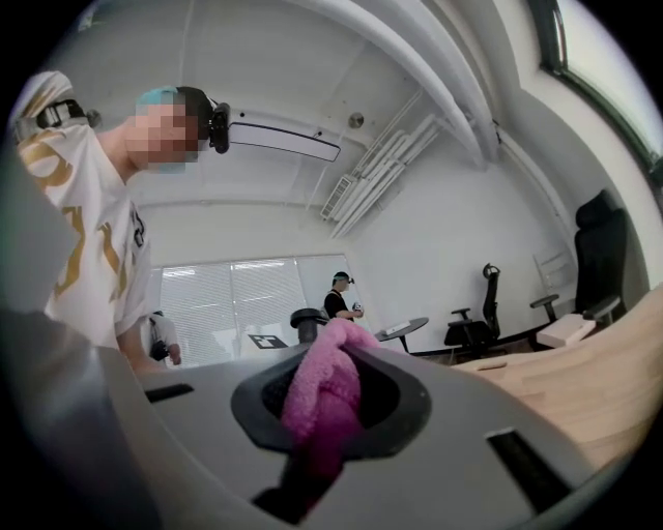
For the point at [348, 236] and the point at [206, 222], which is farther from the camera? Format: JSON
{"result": "point at [348, 236]"}

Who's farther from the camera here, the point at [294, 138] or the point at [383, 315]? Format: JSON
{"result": "point at [383, 315]"}

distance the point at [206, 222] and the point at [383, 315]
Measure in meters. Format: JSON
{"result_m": 3.53}

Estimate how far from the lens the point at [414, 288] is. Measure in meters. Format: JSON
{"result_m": 2.19}

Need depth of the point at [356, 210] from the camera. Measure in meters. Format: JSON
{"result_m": 2.64}

